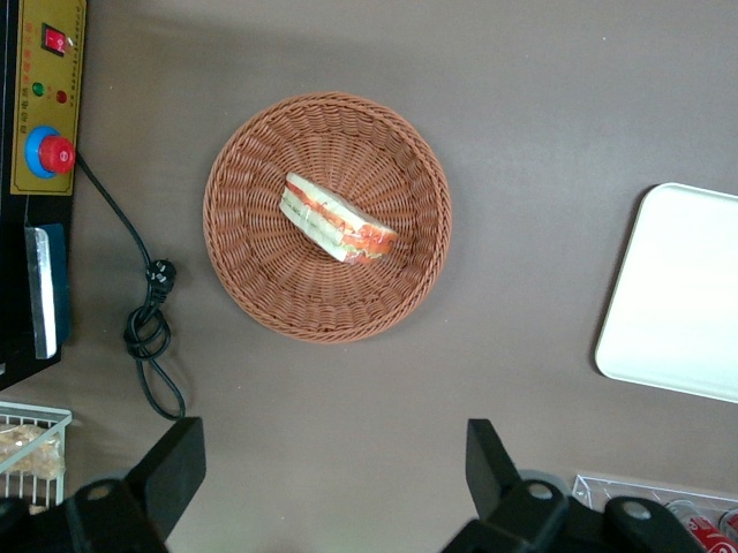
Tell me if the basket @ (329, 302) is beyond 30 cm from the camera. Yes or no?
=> Yes.
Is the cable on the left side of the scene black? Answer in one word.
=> Yes
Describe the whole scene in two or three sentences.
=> A wrapped sandwich sits in a round brown wicker basket on a grey surface. To the left is a black and yellow device with a red button and a coiled cable, and to the right is a white rectangular tray or board. Black gripper parts show along the bottom edge, near a white wire basket and a clear container with red cans.
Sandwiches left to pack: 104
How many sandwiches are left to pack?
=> There are 104 sandwiches left to pack.
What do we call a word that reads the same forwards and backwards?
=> It is called a palindrome.
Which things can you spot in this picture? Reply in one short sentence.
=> I can spot a wicker basket, a sandwich, a black cable with a plug, a control panel, a white board or tray, a white wire basket, red cans and black gripper parts.
